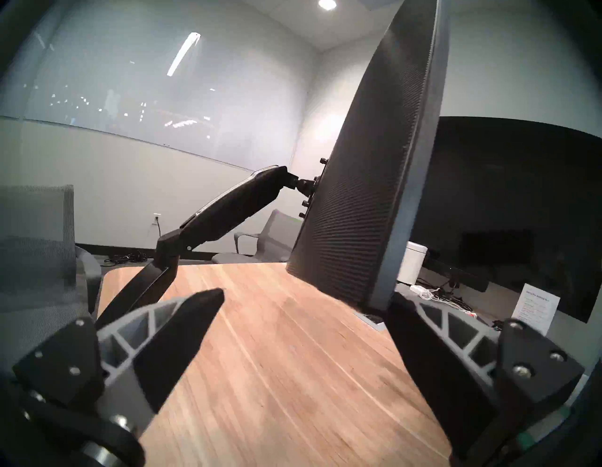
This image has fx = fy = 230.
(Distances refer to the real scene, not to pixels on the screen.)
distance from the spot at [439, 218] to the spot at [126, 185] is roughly 105.4 inches
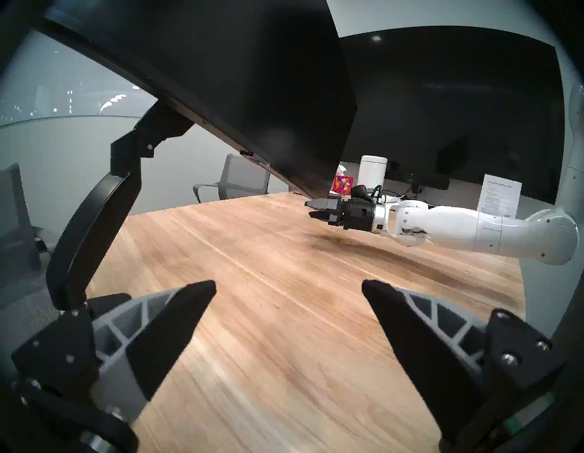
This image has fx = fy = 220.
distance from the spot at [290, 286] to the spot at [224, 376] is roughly 8.0 inches
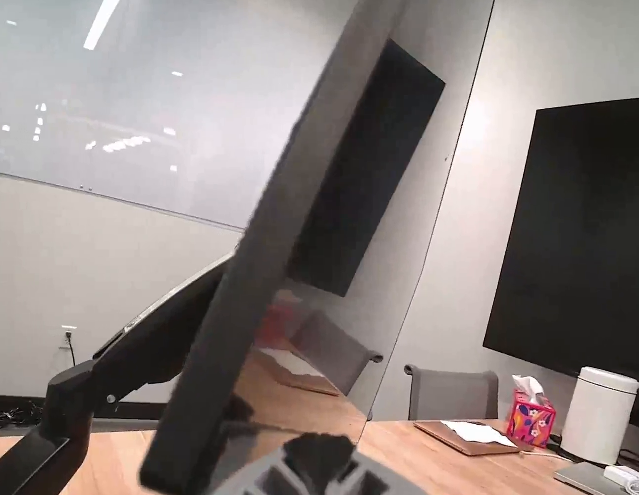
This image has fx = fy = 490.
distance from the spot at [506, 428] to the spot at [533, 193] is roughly 34.7 inches
